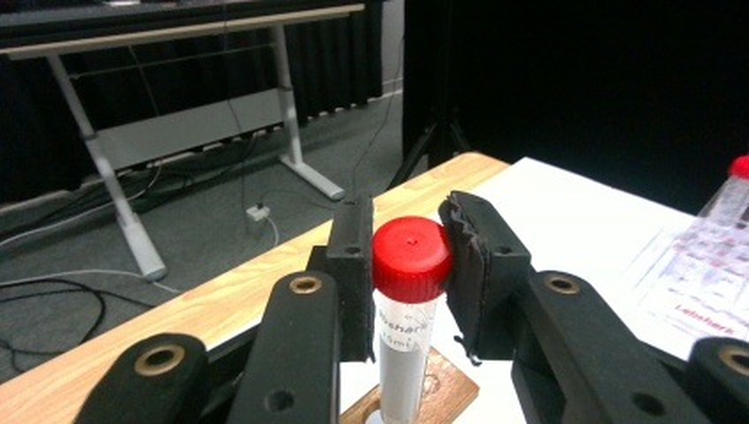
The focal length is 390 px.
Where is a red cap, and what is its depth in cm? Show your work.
Pixel: (412, 260)
Edge pixels: (412, 218), (412, 302)
Size in pixels = 302 − 218 = 84 px
Actual size ≈ 1.9 cm
Distance from the camera = focal length × actual size ÷ size in pixels = 390 × 1.9 ÷ 84 = 8.8 cm
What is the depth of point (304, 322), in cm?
6.0
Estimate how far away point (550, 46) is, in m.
1.08
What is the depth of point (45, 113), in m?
1.56
